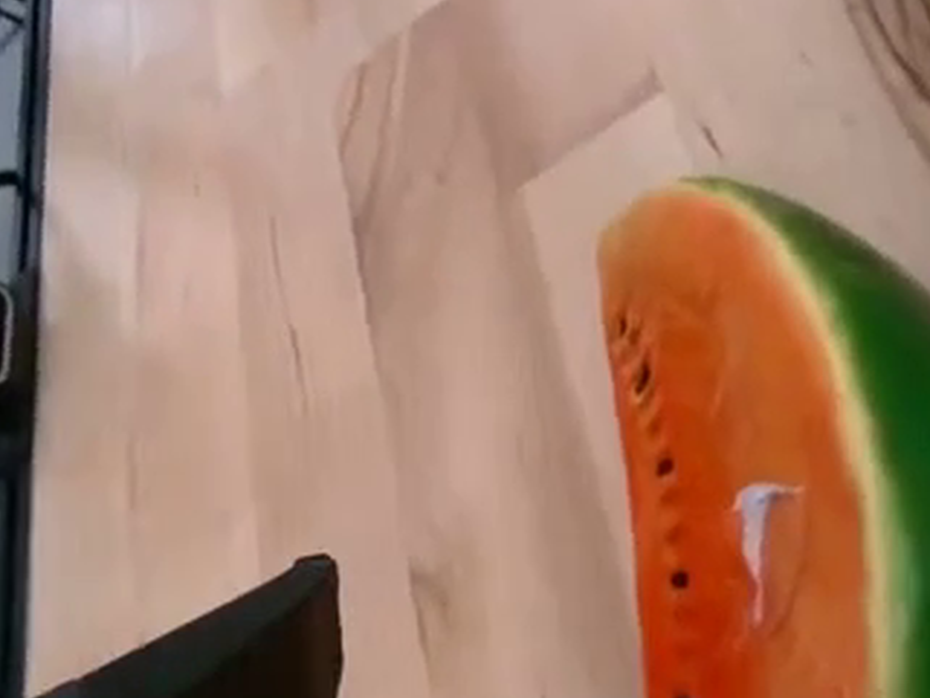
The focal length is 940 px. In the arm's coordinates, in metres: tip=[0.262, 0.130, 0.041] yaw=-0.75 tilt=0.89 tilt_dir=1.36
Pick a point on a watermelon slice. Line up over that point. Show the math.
Watermelon slice: pixel (835, 470)
Spot straight below the gripper: (740, 613)
Error right in the picture ≈ 0.016 m
Error up in the picture ≈ 0.014 m
Picture right, in the arm's axes = (cos(yaw), sin(yaw)) = (cos(-0.75), sin(-0.75)) = (0.732, -0.682)
Picture up, in the arm's axes = (-sin(yaw), cos(yaw)) = (0.682, 0.732)
Move = error right × picture right + error up × picture up = 0.016 × (0.732, -0.682) + 0.014 × (0.682, 0.732) = (0.021, -0.001) m
Target = tip + move = (0.262, 0.130) + (0.021, -0.001) = (0.283, 0.129) m
Length of the move = √(0.021² + (-0.001)²) = 0.021 m
Lined up to begin with (within 0.02 m)? 0.021 ≥ 0.02, so no
